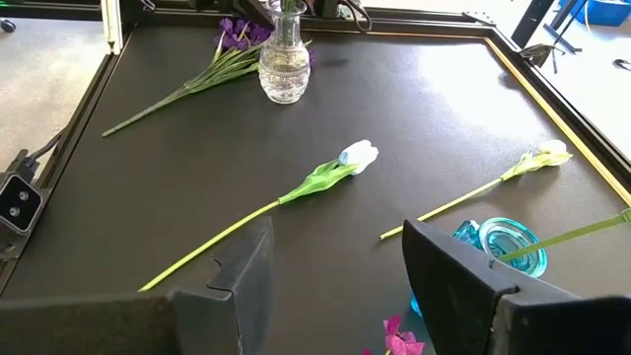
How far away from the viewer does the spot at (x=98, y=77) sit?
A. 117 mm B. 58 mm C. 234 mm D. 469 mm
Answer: D.
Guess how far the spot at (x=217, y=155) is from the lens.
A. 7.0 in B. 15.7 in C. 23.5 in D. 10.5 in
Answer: B.
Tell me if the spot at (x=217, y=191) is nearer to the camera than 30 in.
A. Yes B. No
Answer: A.
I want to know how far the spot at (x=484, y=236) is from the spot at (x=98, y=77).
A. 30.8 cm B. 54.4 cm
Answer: B.
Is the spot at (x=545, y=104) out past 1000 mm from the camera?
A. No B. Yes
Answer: A.
